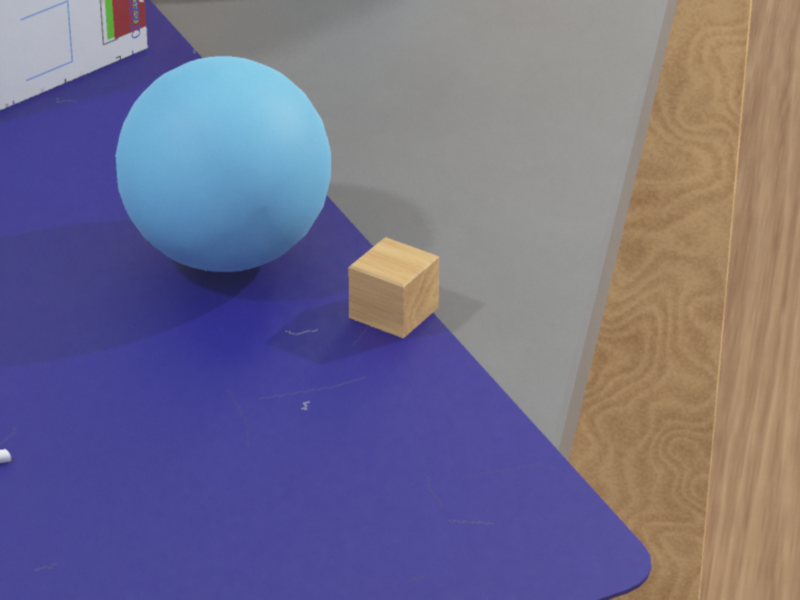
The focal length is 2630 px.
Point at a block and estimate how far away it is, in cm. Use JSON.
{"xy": [393, 287], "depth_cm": 78.9}
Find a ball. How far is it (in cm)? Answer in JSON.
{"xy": [223, 164], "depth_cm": 78.4}
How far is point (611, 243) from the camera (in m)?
0.86
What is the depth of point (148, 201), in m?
0.80
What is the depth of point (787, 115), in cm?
229.3
